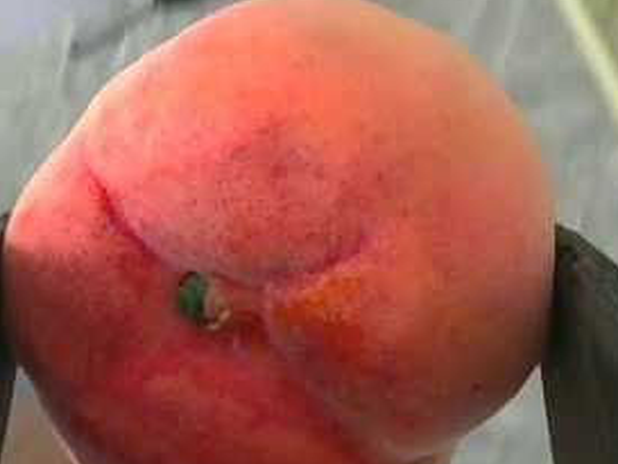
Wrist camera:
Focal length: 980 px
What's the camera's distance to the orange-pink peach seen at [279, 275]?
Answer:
0.11 metres.
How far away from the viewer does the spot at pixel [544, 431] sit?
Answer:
0.36 metres.
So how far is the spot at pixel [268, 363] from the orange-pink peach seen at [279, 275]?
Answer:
0.01 metres.
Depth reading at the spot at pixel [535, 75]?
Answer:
0.38 metres.
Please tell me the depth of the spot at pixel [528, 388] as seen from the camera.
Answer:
0.36 metres.
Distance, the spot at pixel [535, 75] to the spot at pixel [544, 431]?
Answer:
0.13 metres.
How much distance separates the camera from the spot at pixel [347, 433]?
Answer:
0.12 metres.
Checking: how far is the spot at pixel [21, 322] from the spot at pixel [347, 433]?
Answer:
0.04 metres.
